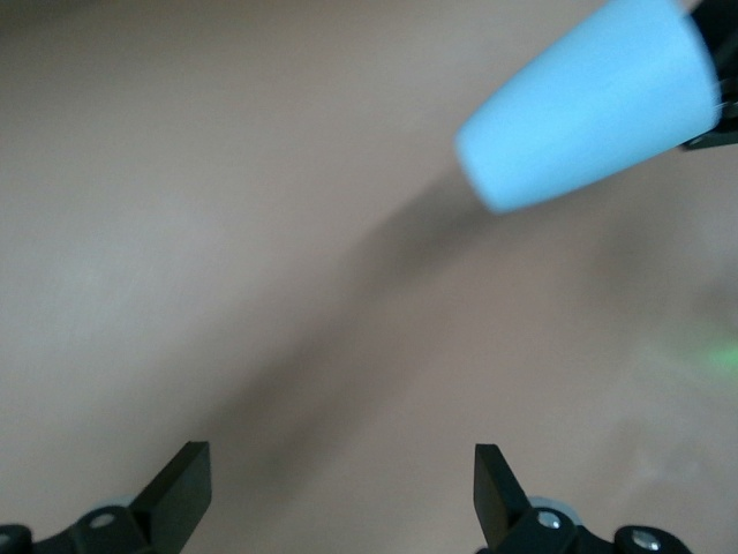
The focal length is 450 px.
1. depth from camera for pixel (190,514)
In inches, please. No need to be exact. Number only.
5
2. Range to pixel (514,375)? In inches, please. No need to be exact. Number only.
22
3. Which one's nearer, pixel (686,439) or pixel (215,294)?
pixel (215,294)
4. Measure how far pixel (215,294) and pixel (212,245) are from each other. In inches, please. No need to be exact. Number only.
2
